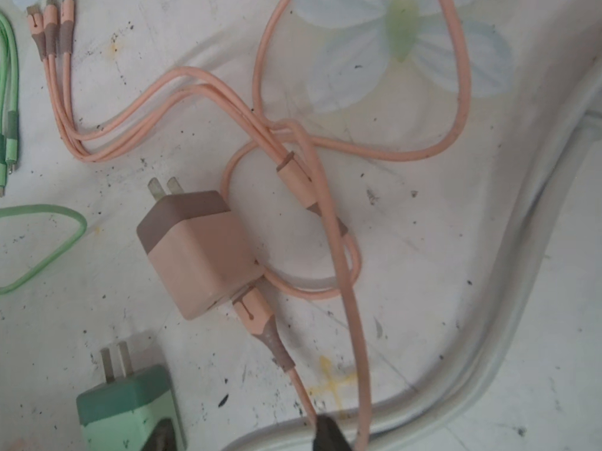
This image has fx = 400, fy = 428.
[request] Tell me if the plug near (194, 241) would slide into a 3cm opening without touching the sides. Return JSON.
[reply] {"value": false}
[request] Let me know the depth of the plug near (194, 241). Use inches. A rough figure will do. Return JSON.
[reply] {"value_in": 6}
